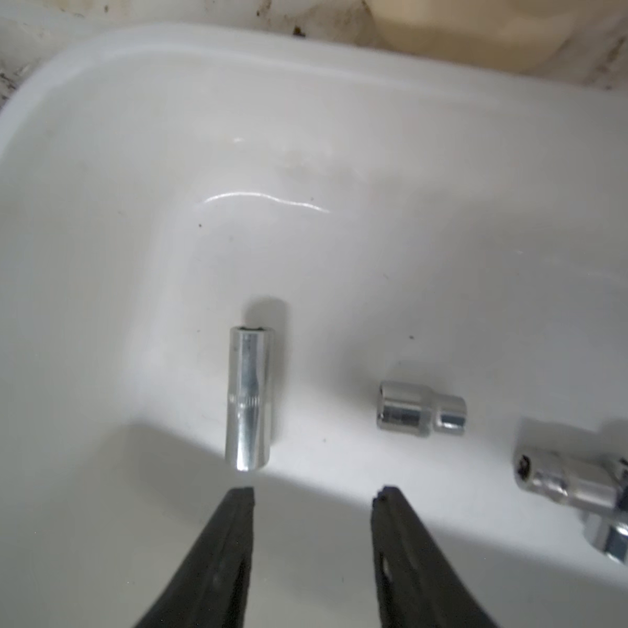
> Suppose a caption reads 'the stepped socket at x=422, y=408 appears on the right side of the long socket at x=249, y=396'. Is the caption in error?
No.
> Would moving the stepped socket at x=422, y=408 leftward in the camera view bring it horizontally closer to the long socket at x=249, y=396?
Yes.
